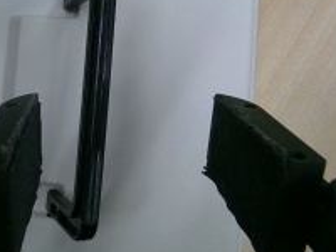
Can you tell me which is farther away, the handle @ (94, 98) or the point at (46, 190)? Answer in a sentence. Of the two, the handle @ (94, 98) and the point at (46, 190), the farther is the point at (46, 190).
Camera distance of the point at (271, 49)? Answer in a sentence. In camera coordinates, the point at (271, 49) has a depth of 8.0in.
Can you tell me which is farther away, the point at (237, 187) or the point at (174, 128)? Answer in a sentence. For the point at (237, 187) versus the point at (174, 128), the deeper object is the point at (174, 128).
What is the depth value of the point at (123, 209)? Answer in a sentence. The point at (123, 209) lies at roughly 6.9in from the camera.
I'm checking: the point at (108, 229) further than 10in from the camera? (yes/no) No.
